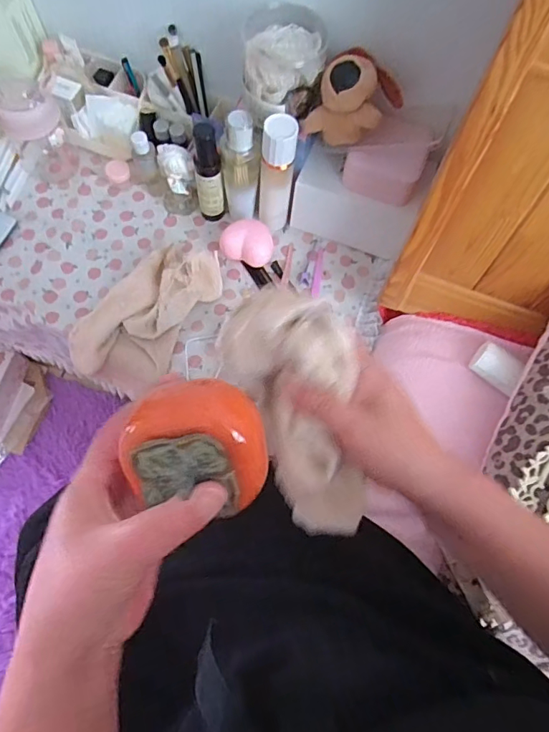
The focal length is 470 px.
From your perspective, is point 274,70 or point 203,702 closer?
point 203,702

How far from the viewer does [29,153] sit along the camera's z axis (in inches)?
28.66

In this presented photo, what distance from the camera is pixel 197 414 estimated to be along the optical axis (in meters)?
0.235

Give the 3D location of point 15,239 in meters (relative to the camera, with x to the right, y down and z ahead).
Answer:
(-0.383, -0.187, 0.688)

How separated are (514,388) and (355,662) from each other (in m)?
0.355

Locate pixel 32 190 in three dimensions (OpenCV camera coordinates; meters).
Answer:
(-0.373, -0.271, 0.718)

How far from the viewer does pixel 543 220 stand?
47.1 cm

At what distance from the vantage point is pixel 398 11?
1.734 ft

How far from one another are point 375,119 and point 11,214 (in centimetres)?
53.8

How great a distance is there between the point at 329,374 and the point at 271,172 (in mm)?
414

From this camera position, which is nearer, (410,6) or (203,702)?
(203,702)

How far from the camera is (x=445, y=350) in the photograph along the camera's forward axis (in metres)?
0.594

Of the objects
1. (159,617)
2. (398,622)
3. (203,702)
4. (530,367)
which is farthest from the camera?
(530,367)

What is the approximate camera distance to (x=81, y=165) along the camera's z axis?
73.9cm

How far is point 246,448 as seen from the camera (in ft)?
0.780

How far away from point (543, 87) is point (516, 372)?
0.304 meters

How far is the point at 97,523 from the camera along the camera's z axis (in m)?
0.236

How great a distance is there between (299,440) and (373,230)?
470 millimetres

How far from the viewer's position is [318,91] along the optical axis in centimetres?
55.8

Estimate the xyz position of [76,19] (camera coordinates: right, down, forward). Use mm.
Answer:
(-362, -633, 851)

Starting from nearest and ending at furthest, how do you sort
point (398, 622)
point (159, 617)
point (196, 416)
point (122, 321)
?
point (196, 416) → point (398, 622) → point (159, 617) → point (122, 321)

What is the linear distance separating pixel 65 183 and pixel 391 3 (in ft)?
1.694

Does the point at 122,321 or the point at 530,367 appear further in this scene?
the point at 122,321
